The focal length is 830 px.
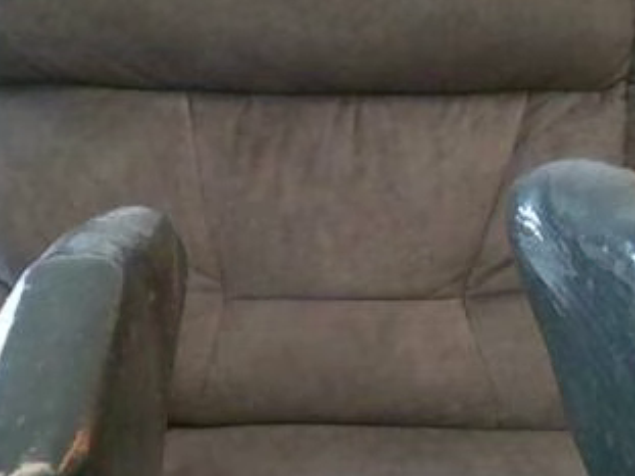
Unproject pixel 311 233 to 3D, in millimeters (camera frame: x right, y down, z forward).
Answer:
(-8, -6, 754)

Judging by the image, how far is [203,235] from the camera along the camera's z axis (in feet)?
2.46

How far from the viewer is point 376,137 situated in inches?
30.00

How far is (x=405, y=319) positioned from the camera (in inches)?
29.92

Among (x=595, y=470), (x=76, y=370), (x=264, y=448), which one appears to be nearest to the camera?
(x=76, y=370)

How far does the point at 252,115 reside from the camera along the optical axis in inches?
30.04

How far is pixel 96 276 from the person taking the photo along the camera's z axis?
7.1 cm

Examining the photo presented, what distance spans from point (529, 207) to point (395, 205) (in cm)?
66.7

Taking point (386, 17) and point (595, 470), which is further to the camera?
point (386, 17)

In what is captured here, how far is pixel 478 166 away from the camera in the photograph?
76.5 centimetres

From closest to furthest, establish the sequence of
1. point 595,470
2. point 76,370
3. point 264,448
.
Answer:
point 76,370
point 595,470
point 264,448

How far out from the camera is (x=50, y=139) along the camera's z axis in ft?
2.49

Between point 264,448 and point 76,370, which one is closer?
point 76,370

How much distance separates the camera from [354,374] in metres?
0.76

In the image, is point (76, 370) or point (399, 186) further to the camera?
point (399, 186)

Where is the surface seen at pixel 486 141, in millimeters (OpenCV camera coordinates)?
(153, -90, 768)

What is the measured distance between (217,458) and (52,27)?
42.1cm

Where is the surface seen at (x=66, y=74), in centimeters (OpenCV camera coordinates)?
(-23.9, -15.6, 76.7)

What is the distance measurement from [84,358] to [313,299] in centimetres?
69.7

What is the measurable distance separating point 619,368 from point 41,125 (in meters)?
0.76

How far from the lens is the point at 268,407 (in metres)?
0.76

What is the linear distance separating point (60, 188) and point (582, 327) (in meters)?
0.72

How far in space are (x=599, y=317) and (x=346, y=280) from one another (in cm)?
68.0
